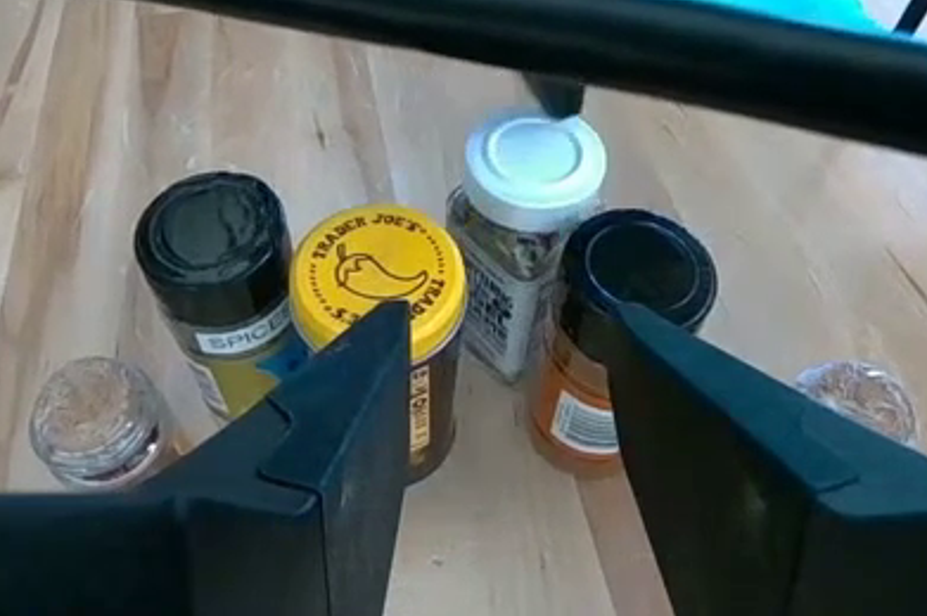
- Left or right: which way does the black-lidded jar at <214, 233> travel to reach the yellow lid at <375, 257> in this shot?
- Right
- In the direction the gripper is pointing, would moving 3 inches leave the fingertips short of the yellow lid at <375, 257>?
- Yes
